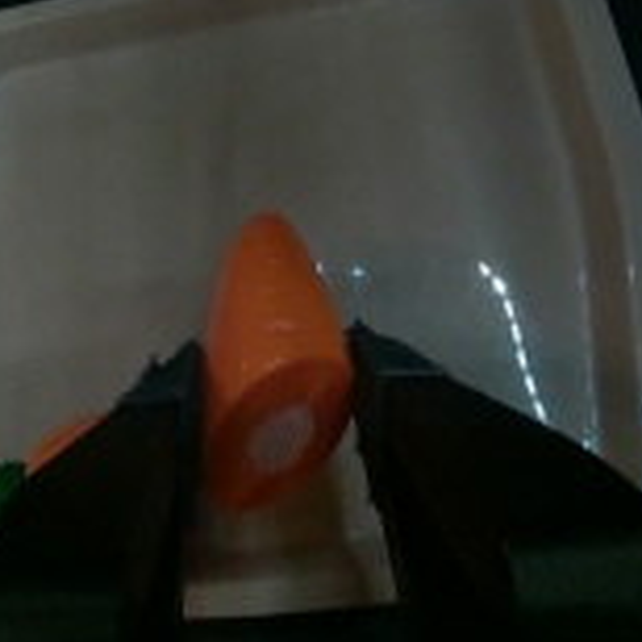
Let me know the depth of point x=523, y=481. [cm] Roughly is fine. Format: JSON
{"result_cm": 9}

Point x=10, y=635 or point x=523, y=223: which one is farther away from the camera? Format: JSON
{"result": "point x=523, y=223"}

Looking at this photo, what's the depth of point x=489, y=323 (cm)? Roughly is fine. Format: JSON
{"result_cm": 19}

In this picture, how far from the camera is point x=27, y=81 (cm)? Roughly is fine. Format: JSON
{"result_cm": 22}

Checking: how far is point x=606, y=585 from my camera right now (cm)? Roughly is fine. Format: JSON
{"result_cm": 8}

How far into the scene is point x=506, y=356, counting from the camera (cm)? Roughly is fine. Format: JSON
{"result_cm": 19}

What is the Euclidean distance between point x=506, y=356 and point x=10, y=635 (cm)? Roughly is fine. Format: JSON
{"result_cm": 15}

